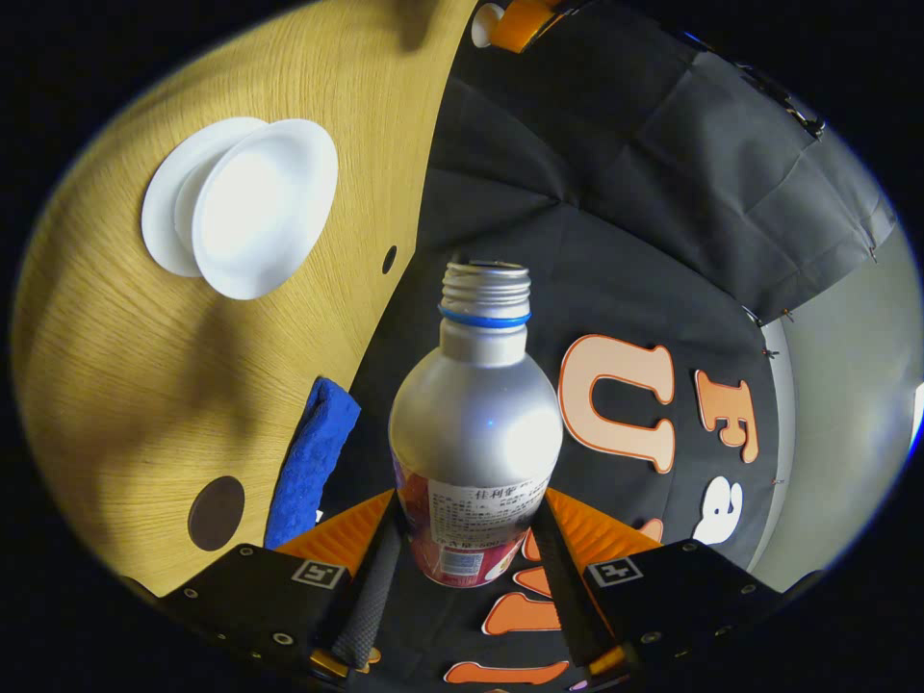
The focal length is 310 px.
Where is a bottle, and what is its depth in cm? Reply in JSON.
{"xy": [475, 424], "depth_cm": 8.1}
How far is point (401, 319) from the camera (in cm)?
55.5
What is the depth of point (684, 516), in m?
0.450
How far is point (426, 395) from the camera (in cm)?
8.8
